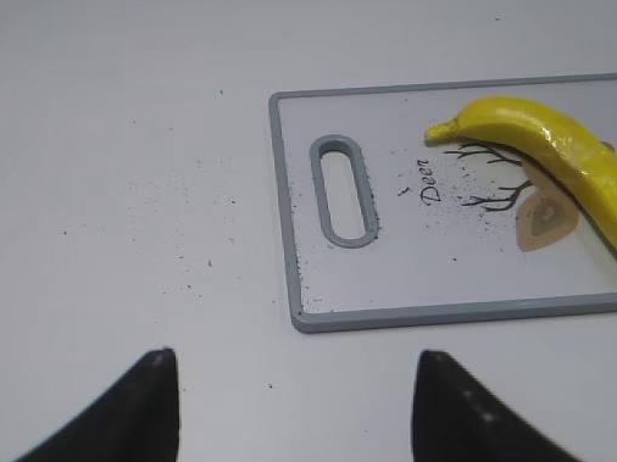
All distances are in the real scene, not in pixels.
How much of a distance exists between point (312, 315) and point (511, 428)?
29.0 cm

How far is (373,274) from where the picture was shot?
1.309 ft

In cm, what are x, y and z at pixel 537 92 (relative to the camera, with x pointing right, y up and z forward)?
(19.5, 11.9, 52.4)

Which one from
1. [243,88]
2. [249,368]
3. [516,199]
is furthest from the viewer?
[243,88]

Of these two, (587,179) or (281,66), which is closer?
(587,179)

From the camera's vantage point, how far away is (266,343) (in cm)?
36.8

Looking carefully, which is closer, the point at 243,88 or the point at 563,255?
the point at 563,255

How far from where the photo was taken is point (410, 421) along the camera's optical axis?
0.34 meters

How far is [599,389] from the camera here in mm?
358

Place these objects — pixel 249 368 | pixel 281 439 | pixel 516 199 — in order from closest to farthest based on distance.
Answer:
1. pixel 281 439
2. pixel 249 368
3. pixel 516 199

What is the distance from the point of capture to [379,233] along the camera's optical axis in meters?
0.42

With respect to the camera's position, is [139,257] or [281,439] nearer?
[281,439]

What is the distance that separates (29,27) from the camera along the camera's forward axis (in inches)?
22.34

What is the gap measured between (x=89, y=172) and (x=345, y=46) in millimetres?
262

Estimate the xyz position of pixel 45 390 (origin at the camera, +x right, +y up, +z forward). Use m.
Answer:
(-0.153, -0.093, 0.344)

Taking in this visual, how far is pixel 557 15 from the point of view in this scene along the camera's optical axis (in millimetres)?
602

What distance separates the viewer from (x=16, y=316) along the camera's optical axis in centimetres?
37.3

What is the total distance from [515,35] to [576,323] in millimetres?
311

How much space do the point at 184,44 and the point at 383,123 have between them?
207 millimetres

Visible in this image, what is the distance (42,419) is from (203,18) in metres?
0.41

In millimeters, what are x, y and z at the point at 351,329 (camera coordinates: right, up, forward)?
(27, -62, 378)

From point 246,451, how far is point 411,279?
15.2cm

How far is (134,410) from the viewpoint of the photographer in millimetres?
90
